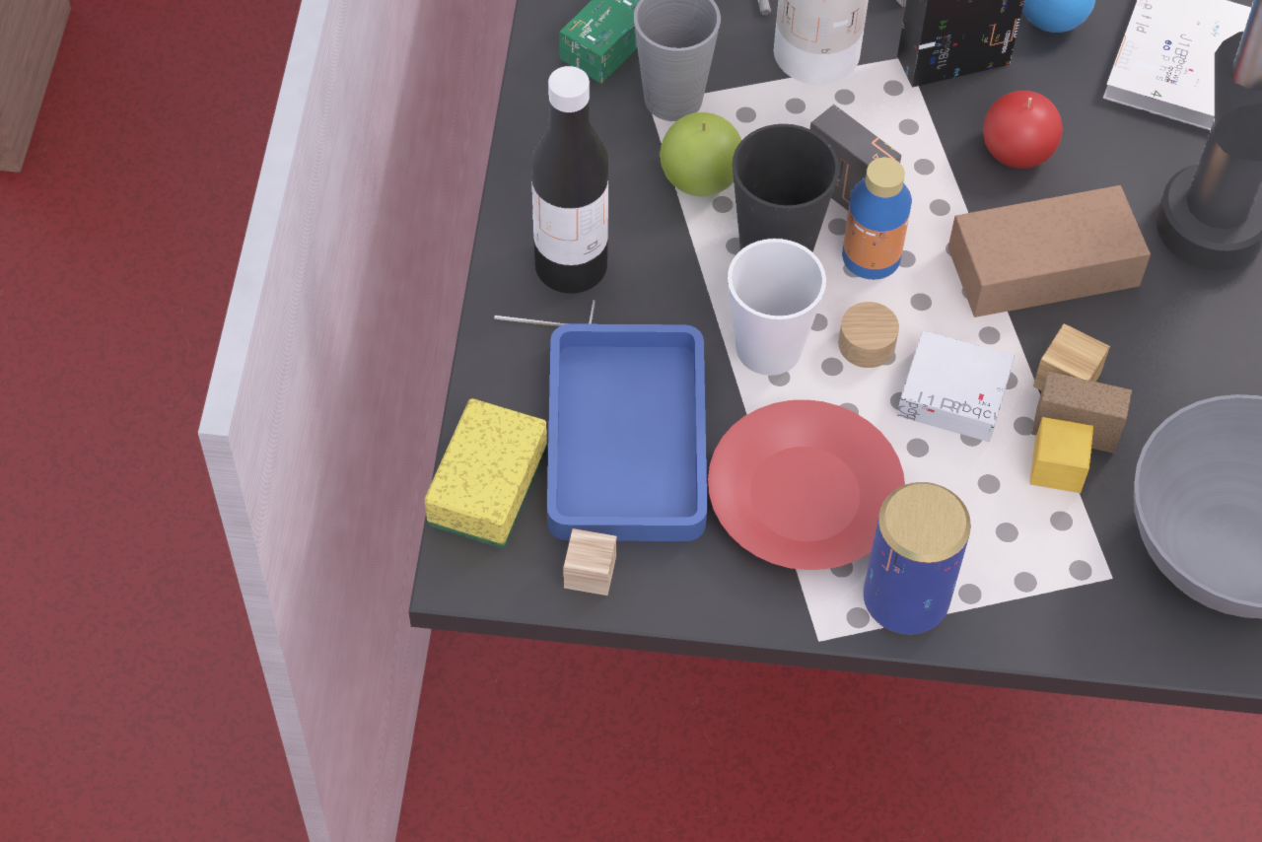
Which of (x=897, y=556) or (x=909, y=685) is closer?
(x=897, y=556)

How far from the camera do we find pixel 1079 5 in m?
2.031

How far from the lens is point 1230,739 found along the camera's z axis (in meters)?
2.713

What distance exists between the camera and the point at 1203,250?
192.2cm

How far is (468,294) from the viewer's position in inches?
75.62

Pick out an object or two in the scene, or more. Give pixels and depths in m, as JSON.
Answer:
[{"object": "sponge", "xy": [486, 473], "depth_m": 1.786}, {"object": "hex key", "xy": [546, 322], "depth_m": 1.904}]

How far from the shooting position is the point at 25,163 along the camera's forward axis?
3130 mm

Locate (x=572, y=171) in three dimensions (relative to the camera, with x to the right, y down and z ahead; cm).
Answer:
(-4.5, -19.1, 179.4)

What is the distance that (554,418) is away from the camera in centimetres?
183.0

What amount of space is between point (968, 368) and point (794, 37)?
0.346 m

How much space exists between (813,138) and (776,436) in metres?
0.241

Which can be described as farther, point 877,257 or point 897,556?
point 877,257

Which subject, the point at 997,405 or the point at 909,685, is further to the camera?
the point at 909,685

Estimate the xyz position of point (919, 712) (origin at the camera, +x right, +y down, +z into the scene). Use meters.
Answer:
(0.335, 0.338, 2.726)

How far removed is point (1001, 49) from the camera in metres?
2.034

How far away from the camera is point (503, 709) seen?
272.0 cm

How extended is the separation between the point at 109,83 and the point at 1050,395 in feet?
5.867

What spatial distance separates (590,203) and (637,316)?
12.5 cm
